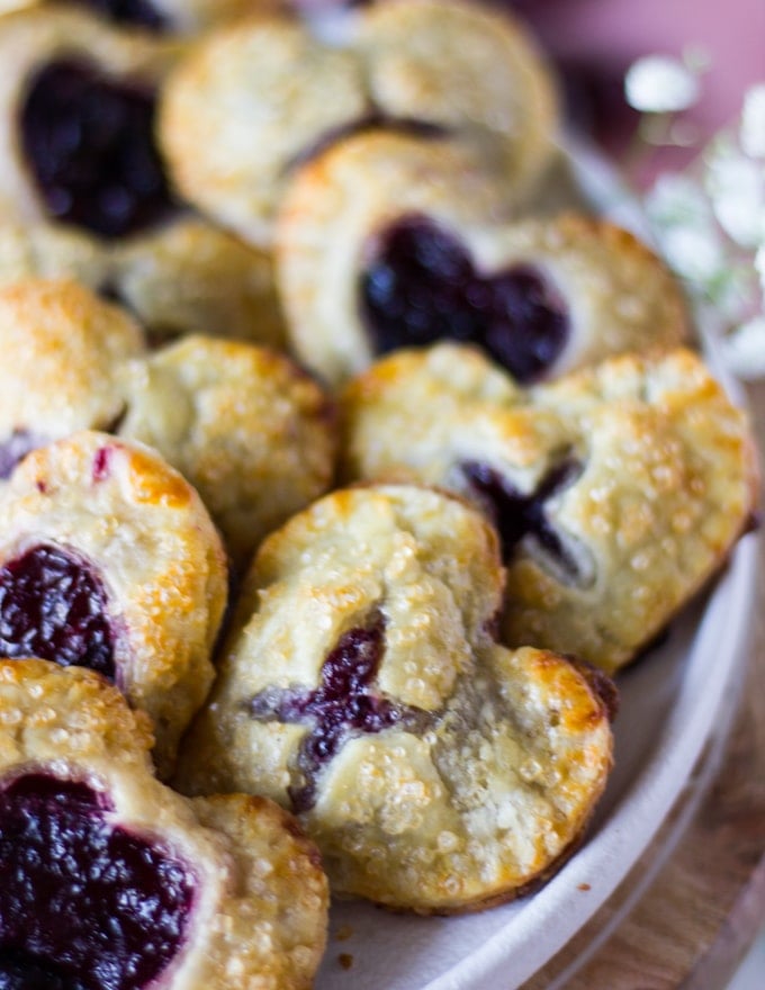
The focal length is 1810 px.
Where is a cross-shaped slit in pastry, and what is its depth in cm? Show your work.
Position in the image: (338, 704)
Opposite edges: (290, 799), (383, 617)
Span in pixels = sqrt((383 - 290)^2 + (799 - 617)^2) = 204 px
Real span ≈ 3.0 cm
Depth = focal length * real span / span in pixels = 1810 * 3.0 / 204 = 26.6 cm
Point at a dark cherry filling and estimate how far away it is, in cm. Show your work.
Position in the image: (459, 300)
Opposite edges: (367, 267), (565, 341)
Span in pixels = sqrt((565 - 367)^2 + (341 - 267)^2) = 211 px
Real span ≈ 3.8 cm
Depth = focal length * real span / span in pixels = 1810 * 3.8 / 211 = 32.6 cm
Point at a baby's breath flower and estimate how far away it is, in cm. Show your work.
Position in the image: (660, 84)
Opposite edges: (624, 82), (699, 88)
Span in pixels = sqrt((699 - 624)^2 + (88 - 82)^2) = 75 px
Real span ≈ 1.5 cm
Depth = focal length * real span / span in pixels = 1810 * 1.5 / 75 = 36.2 cm
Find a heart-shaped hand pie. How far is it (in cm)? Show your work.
Position in the image: (403, 705)
Opposite edges: (275, 533), (531, 881)
Span in pixels = sqrt((531 - 275)^2 + (881 - 533)^2) = 432 px
Real span ≈ 6.3 cm
Depth = focal length * real span / span in pixels = 1810 * 6.3 / 432 = 26.4 cm
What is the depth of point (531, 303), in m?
0.319
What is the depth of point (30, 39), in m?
0.346
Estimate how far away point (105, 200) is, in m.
0.349
